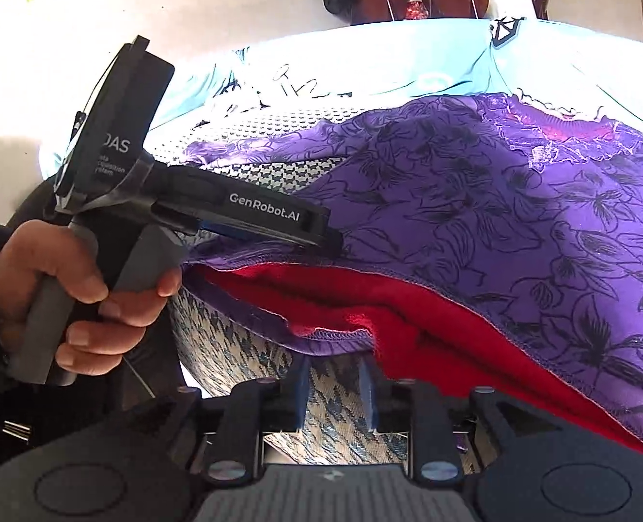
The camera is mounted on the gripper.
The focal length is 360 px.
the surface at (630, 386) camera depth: 13.1 centimeters
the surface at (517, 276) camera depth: 21.9 centimeters
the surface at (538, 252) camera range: 23.3 centimeters
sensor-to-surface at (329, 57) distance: 72.4 centimeters
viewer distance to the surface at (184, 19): 111.8 centimeters
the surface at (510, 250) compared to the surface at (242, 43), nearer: The surface at (510, 250)
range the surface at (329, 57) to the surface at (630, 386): 80.7 centimeters
